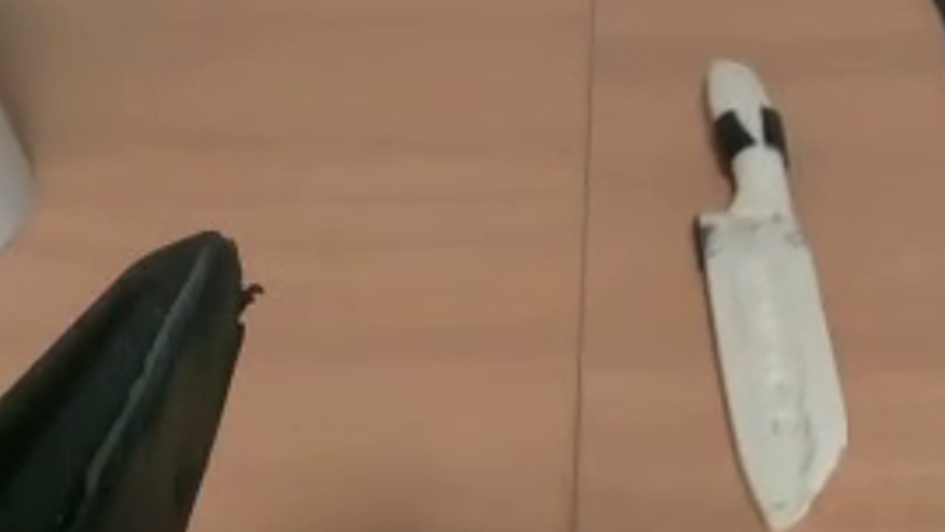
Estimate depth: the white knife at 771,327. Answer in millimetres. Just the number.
431

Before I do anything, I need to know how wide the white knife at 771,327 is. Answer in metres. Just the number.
0.042

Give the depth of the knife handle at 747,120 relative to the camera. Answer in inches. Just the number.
20.4

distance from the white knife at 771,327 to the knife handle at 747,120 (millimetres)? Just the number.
125

